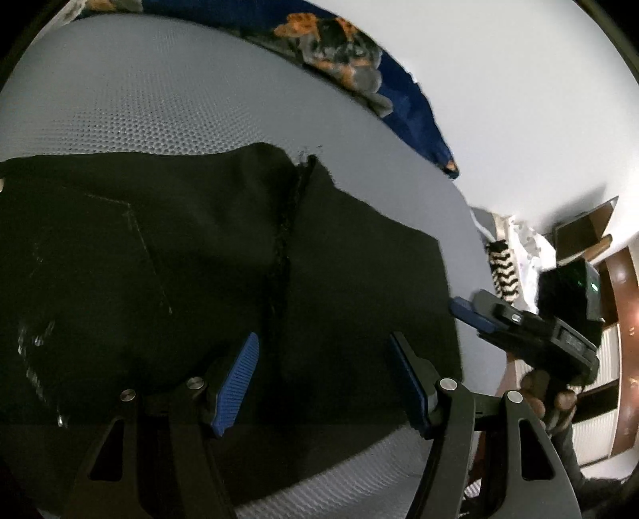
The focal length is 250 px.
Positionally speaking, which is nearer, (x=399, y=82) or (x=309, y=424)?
(x=309, y=424)

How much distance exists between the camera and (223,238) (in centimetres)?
13.6

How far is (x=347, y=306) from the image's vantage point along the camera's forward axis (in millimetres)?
183

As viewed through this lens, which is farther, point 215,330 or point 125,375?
point 215,330

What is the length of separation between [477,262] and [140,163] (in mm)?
669

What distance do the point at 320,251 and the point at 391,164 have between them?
0.278m

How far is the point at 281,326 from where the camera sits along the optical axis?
144mm

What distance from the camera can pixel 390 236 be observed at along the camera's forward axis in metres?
0.265

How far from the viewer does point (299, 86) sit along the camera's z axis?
0.292 m

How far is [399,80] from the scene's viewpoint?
36.4cm

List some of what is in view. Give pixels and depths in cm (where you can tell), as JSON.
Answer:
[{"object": "white wall", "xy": [519, 100]}, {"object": "black pants", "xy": [179, 279], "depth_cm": 11.4}]

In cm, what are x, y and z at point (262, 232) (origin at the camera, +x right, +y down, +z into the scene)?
(-3.7, -2.4, 15.5)

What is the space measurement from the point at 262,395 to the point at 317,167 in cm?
18.0

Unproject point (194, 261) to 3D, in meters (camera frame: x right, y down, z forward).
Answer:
(-0.068, -0.005, 0.122)

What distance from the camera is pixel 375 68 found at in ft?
1.088

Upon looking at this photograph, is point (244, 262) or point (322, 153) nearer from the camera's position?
point (244, 262)

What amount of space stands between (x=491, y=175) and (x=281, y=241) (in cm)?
93.7

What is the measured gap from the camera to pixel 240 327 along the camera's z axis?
130mm
